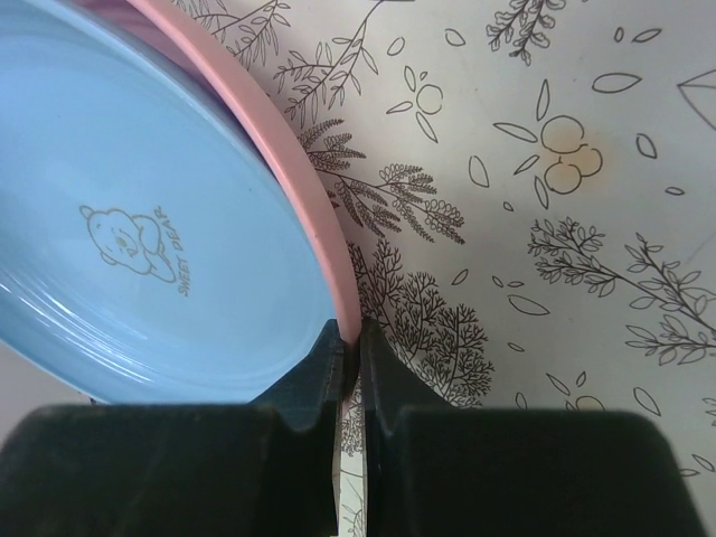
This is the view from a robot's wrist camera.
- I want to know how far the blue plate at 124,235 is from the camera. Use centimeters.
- Close to 16.7 cm.
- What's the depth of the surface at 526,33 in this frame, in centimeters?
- Close to 9.9 cm.
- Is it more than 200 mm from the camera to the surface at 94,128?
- no
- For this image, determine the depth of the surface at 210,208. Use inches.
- It's 5.6 in away.
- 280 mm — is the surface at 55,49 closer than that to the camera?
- yes
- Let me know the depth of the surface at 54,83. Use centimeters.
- About 13.1 cm from the camera.
